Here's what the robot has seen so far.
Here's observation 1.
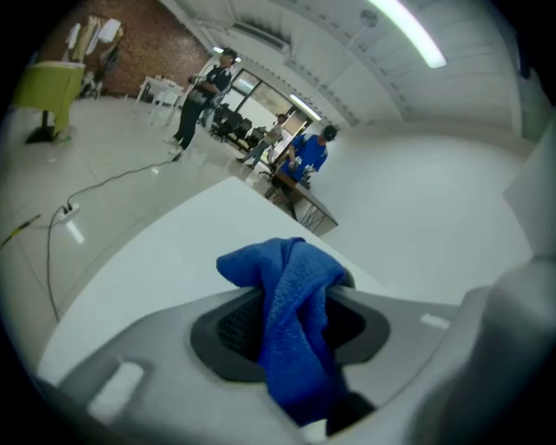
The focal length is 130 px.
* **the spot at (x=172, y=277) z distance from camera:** 11.7 centimetres
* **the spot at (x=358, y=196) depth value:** 152.6 centimetres
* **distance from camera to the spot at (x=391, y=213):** 104.3 centimetres
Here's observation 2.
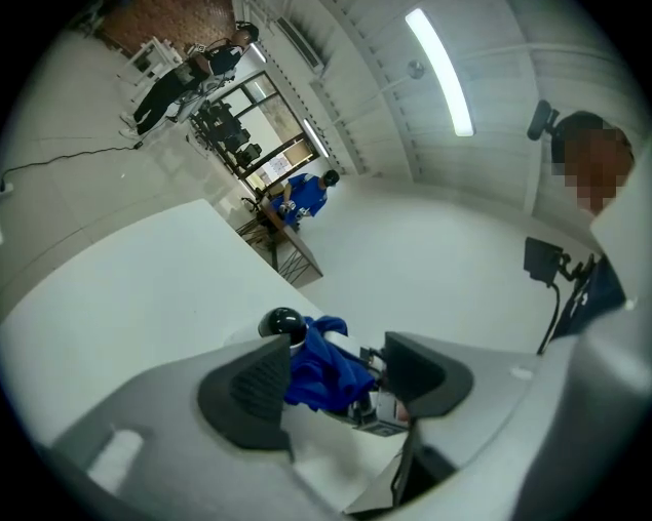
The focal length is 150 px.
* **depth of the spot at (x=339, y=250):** 187.8 centimetres
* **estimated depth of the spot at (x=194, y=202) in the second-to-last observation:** 22.1 centimetres
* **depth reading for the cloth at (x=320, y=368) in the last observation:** 14.8 centimetres
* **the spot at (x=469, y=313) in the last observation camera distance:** 75.2 centimetres
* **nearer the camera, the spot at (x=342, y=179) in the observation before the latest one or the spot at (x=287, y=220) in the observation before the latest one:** the spot at (x=287, y=220) in the observation before the latest one
